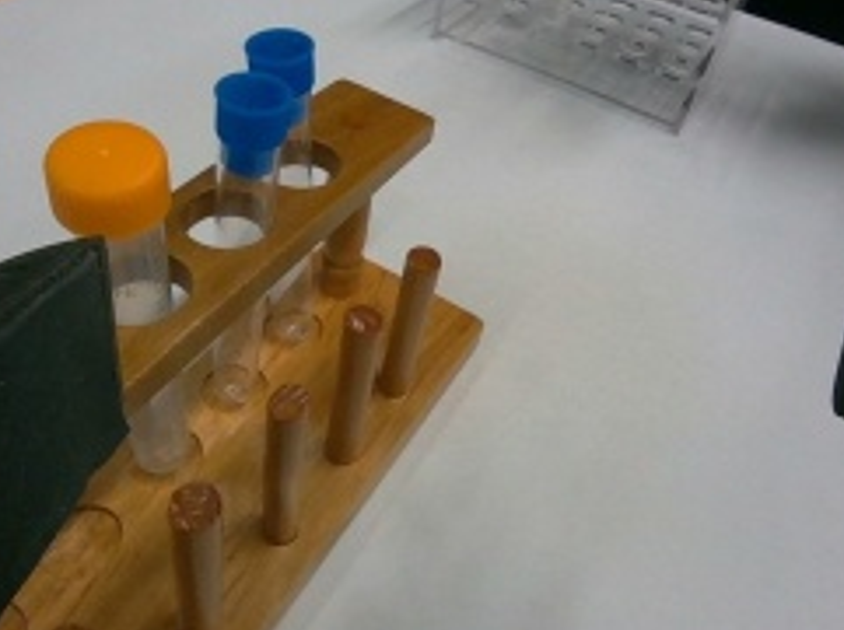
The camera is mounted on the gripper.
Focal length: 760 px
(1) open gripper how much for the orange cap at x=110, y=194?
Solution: About 1.9 centimeters.
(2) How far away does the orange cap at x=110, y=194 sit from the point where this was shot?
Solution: About 12.9 centimeters.
